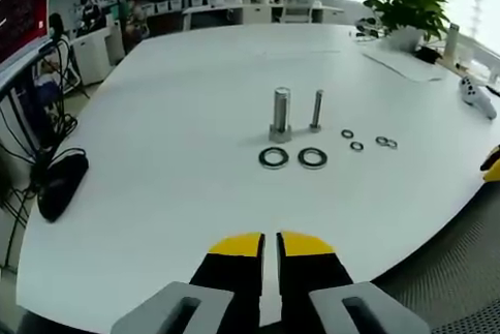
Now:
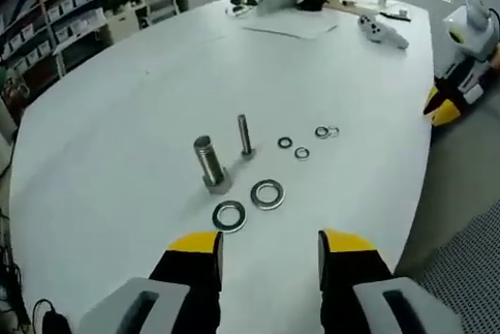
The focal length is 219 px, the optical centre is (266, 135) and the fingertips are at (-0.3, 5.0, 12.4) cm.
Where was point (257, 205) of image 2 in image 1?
[301, 161]
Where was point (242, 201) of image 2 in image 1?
[290, 153]
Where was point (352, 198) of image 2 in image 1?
[381, 195]
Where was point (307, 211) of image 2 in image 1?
[337, 184]
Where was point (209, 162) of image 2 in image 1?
[280, 107]
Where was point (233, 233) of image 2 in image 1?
[271, 169]
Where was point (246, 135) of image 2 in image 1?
[317, 111]
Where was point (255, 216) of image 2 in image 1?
[295, 167]
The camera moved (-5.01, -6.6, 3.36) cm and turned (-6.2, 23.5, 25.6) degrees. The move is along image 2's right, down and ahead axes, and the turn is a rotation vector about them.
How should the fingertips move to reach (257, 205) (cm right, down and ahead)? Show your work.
Match in image 1: (301, 161)
Lens distortion: small
Corrected for the turn = (301, 161) rotated by (6.2, -23.5, -25.6) degrees = (215, 140)
Shift in y = 140 - 205 = -65 px
Pixels from centre = 140 - 135 = 5 px
Depth = (focal length × move down - pixels from centre × move ahead) / shift = (219 × (-6.6) - 5 × 3.36) / (-65) = (-1445.4 - 16.8) / (-65) = -1462.2 / (-65) = 22.5 cm
Right of the camera ≈ -1.0 cm
Down from the camera ≈ 7.4 cm
From the fingertips = (right, down, depth) - fingertips = (-1.0, 7.4, 22.5) - (-0.3, 5.0, 12.4) = (-0.7, 2.4, 10.1) cm
Between the fingers? no
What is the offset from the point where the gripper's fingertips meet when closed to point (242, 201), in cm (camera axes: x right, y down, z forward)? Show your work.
Match in image 1: (290, 153)
Lens distortion: small
Corrected for the turn = (290, 153) rotated by (6.2, -23.5, -25.6) degrees = (201, 138)
Shift in y = 138 - 201 = -63 px
Pixels from centre = 138 - 135 = 3 px
Depth = (focal length × move down - pixels from centre × move ahead) / shift = (219 × (-6.6) - 3 × 3.36) / (-63) = (-1445.4 - 10.08) / (-63) = -1455.48 / (-63) = 23.1 cm
Right of the camera ≈ -2.6 cm
Down from the camera ≈ 7.2 cm
From the fingertips = (right, down, depth) - fingertips = (-2.6, 7.2, 23.1) - (-0.3, 5.0, 12.4) = (-2.3, 2.2, 10.7) cm
Between the fingers? no
